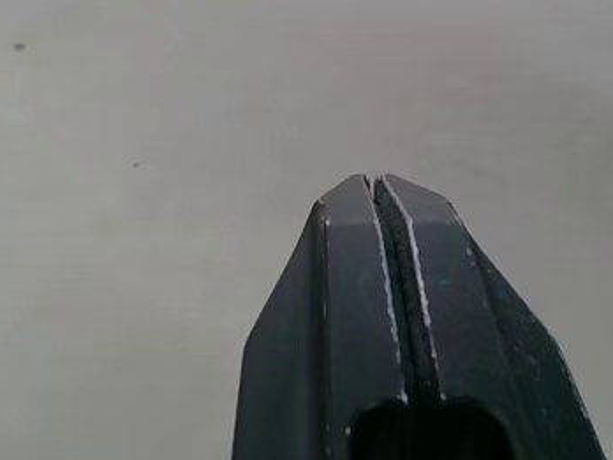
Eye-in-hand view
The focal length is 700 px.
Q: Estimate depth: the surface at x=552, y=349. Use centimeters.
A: 6.6
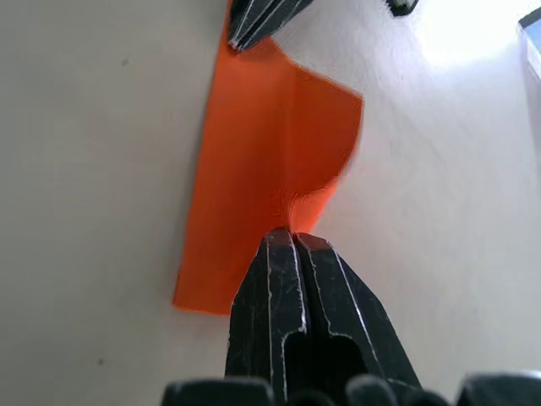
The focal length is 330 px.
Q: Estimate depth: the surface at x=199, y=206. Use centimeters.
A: 10.6
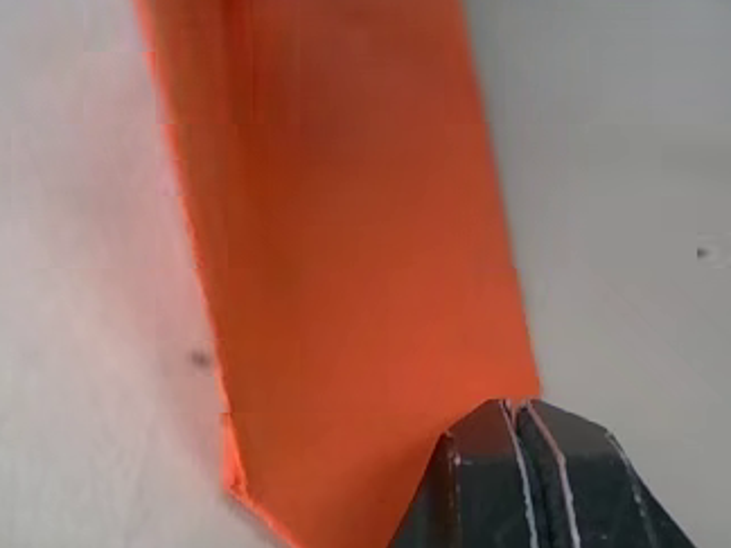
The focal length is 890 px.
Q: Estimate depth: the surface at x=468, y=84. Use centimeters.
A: 13.6
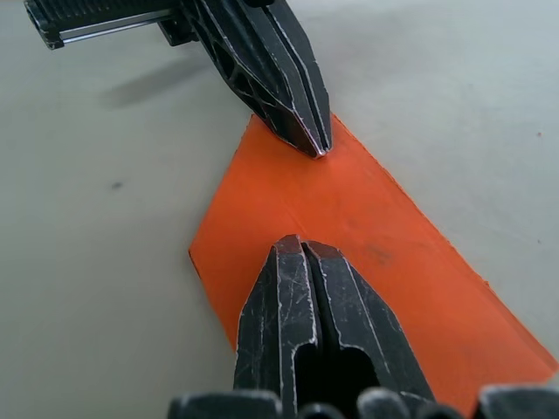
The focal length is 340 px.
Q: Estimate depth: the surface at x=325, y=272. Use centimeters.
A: 7.3
